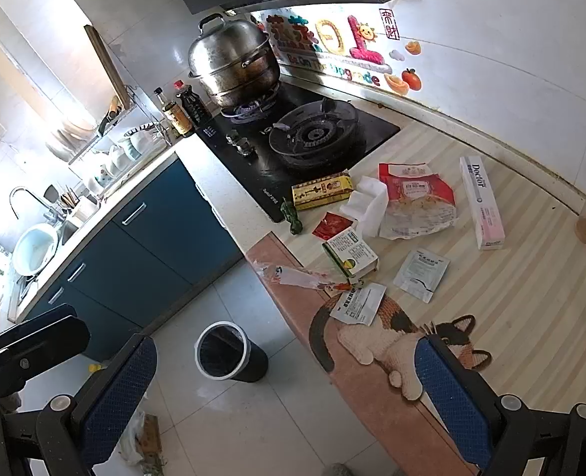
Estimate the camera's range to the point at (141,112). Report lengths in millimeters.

1241

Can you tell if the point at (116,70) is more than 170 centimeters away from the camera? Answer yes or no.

No

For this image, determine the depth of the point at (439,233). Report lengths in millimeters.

535

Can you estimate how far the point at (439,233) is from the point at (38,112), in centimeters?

167.5

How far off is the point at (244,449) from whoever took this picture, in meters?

1.098

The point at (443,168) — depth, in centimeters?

60.9

